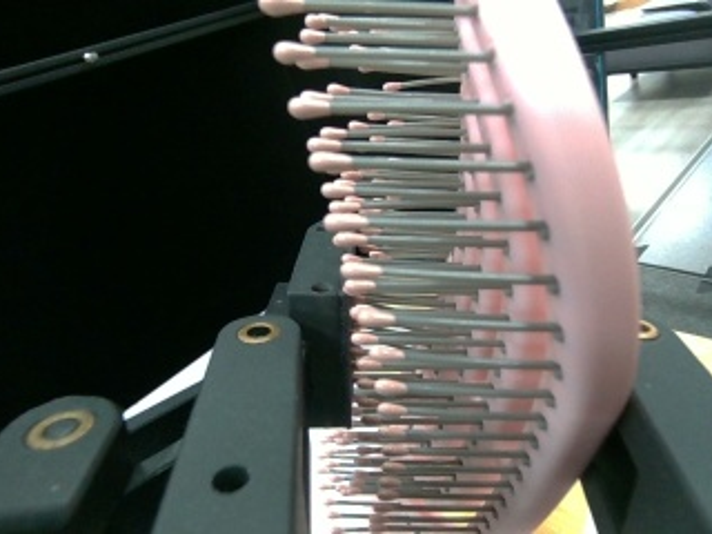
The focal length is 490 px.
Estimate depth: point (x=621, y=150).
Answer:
About 2409 millimeters.
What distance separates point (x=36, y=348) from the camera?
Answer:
About 1048 millimeters.
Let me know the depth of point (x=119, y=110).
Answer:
About 1055 millimeters.
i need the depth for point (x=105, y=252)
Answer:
About 1092 millimeters.
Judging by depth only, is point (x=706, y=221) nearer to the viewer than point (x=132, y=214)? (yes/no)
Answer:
No.
